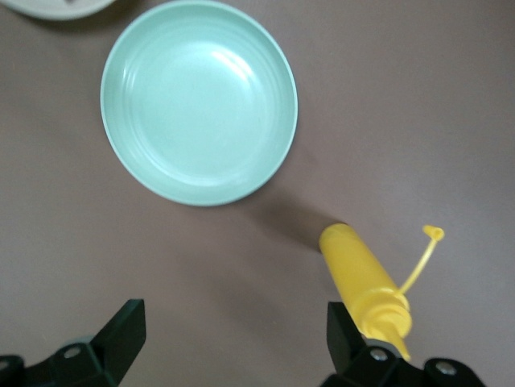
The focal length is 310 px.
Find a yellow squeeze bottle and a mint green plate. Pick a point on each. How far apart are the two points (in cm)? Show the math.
Yellow squeeze bottle: at (378, 306), depth ≈ 23.6 cm
Mint green plate: at (199, 93), depth ≈ 33.1 cm
Gap across the image ≈ 24.8 cm
Depth gap = 33.1 − 23.6 = 9.5 cm
Straight-line distance = √(gap across the image² + depth gap²) = √(24.8² + 9.5²) = 26.6 cm
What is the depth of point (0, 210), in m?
0.368
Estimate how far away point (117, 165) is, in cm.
35.6
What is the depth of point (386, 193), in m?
0.366
